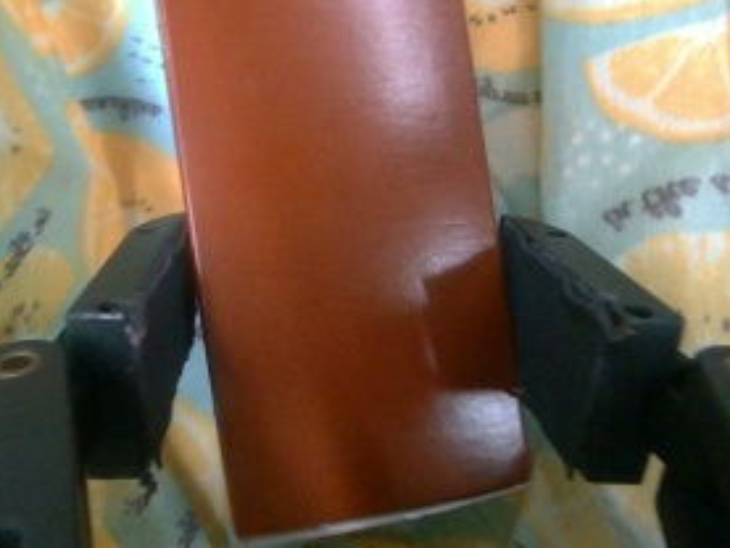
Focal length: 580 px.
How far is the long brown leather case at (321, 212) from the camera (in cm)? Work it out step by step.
True span: about 4.7 cm
Opposite edges: (193, 230), (488, 189)
Span in pixels = sqrt((488 - 193)^2 + (230 - 189)^2) = 298 px
Depth = focal length * true span / span in pixels = 580 * 4.7 / 298 = 9.1 cm
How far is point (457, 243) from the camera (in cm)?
8.9
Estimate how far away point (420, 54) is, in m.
0.090
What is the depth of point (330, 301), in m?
0.088
